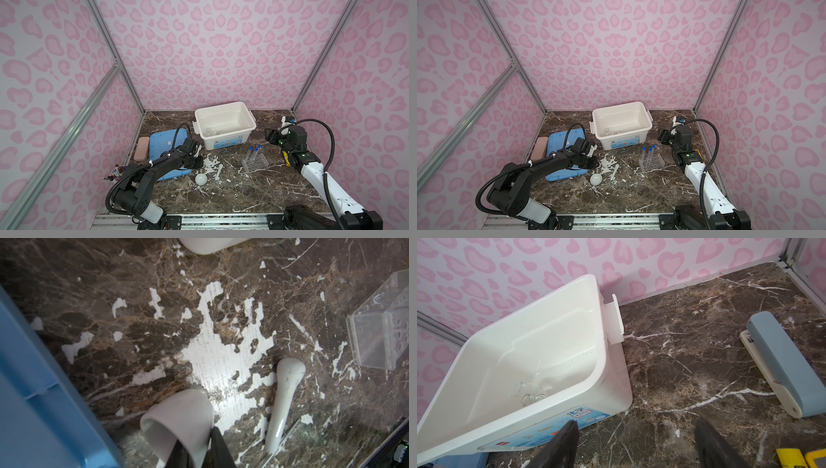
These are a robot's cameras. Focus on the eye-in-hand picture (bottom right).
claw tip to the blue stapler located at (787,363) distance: 25.4 cm
